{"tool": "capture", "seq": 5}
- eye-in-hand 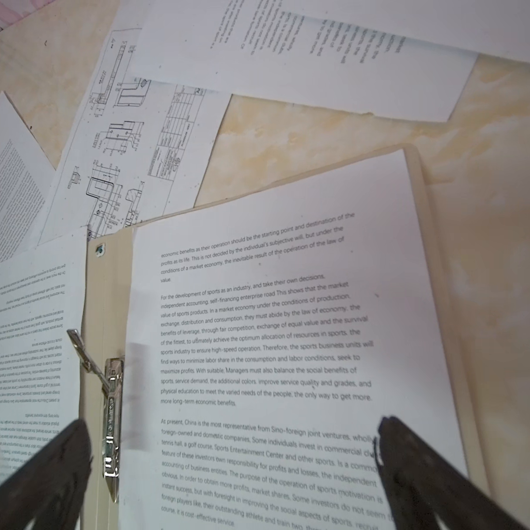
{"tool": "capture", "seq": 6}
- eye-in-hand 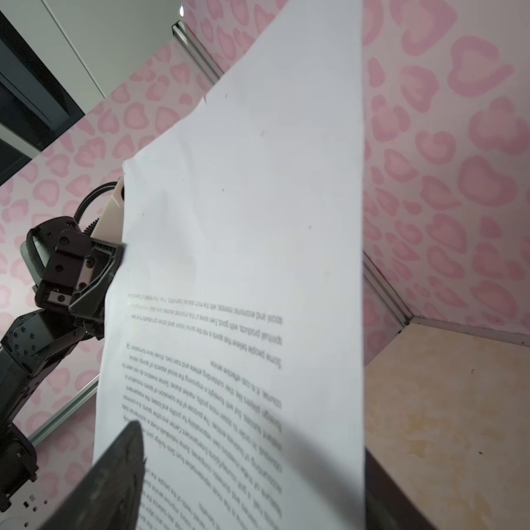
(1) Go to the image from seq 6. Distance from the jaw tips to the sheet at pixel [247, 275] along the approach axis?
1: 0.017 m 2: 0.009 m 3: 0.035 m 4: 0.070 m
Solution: 3
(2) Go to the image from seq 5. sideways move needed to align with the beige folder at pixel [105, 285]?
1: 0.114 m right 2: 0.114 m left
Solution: 2
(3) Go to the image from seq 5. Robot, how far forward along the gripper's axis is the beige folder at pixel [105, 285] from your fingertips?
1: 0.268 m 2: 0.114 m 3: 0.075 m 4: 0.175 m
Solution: 4
